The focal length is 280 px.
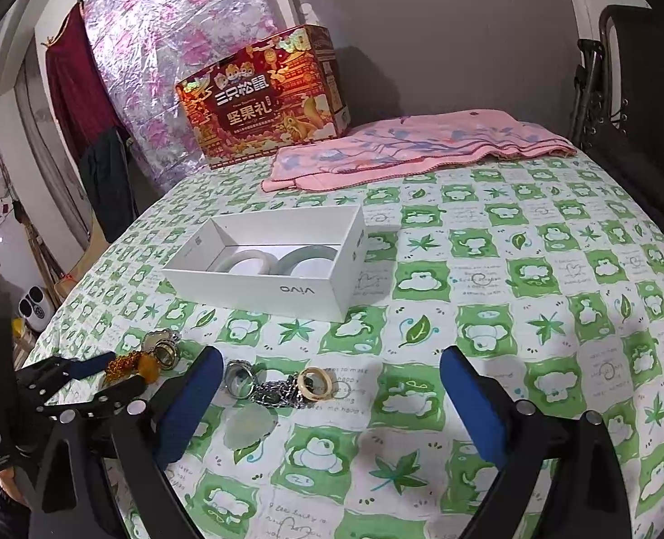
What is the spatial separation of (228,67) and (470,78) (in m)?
0.605

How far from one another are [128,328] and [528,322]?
1.283 ft

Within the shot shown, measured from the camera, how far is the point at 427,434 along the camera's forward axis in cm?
12.7

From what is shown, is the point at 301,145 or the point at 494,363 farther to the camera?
the point at 301,145

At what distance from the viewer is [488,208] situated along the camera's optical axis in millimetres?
264

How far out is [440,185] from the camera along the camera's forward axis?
1.057 ft

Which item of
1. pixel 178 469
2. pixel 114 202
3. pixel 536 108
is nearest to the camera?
pixel 178 469

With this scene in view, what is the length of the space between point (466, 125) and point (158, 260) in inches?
25.09

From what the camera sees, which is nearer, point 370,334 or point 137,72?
point 370,334

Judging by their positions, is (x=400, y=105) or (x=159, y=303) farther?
(x=400, y=105)

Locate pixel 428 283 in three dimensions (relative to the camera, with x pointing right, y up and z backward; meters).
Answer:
(0.076, -0.011, -0.211)

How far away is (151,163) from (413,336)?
3.748ft

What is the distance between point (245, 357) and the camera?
20.0 centimetres

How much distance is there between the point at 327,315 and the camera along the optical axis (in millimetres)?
204

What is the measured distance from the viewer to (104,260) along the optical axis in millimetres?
442

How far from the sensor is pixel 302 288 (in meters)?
0.191

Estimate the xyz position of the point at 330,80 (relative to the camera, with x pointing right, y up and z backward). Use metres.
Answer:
(-0.002, 0.421, -0.517)

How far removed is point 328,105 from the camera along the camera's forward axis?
51.6 cm

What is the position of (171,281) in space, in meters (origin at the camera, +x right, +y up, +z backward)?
(-0.166, -0.012, -0.254)

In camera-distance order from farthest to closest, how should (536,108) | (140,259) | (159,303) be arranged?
(536,108), (140,259), (159,303)

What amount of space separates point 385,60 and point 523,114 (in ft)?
1.334

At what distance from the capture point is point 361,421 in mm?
143

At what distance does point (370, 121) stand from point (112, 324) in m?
0.757
